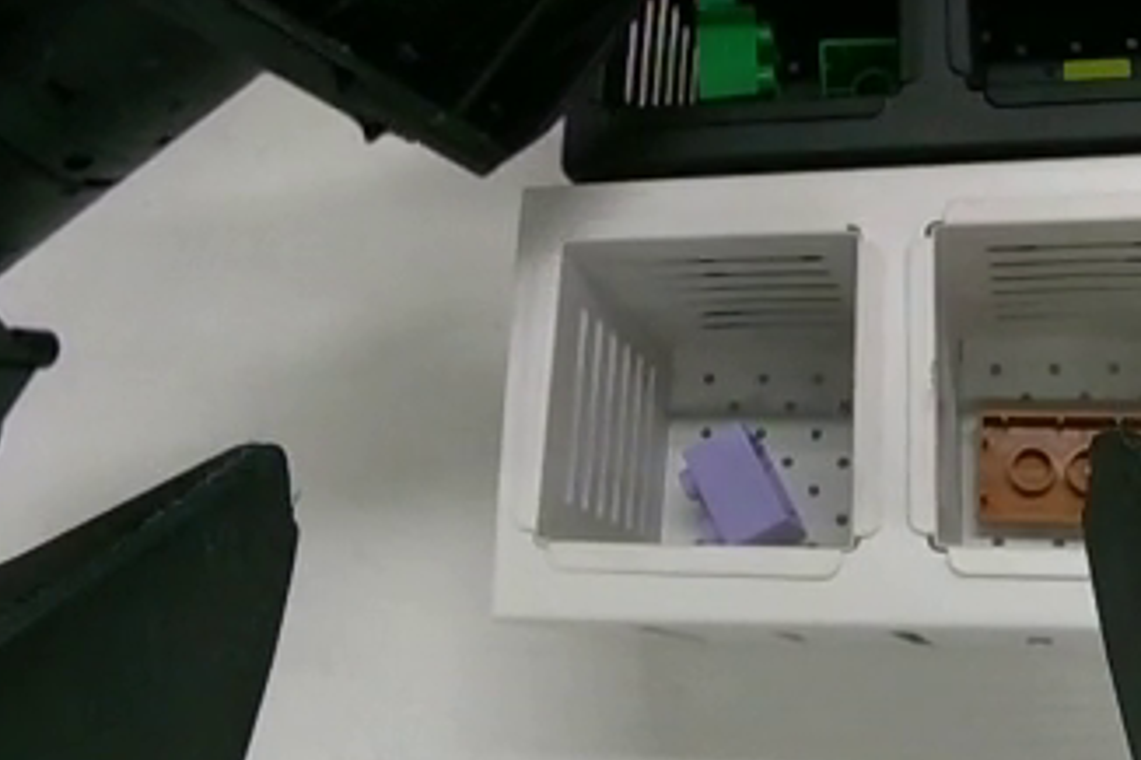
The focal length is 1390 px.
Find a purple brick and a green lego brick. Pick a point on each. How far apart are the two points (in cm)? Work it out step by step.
Purple brick: pixel (733, 478), depth ~ 39.1 cm
Green lego brick: pixel (855, 64), depth ~ 42.7 cm
Gap across the image ~ 12.8 cm
Depth gap = 42.7 - 39.1 = 3.6 cm
Total distance = sqrt(gap across the image**2 + depth gap**2) = sqrt(12.8**2 + 3.6**2) = 13.3 cm
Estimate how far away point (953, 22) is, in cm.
33.8
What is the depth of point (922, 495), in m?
0.30
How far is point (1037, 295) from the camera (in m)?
0.37
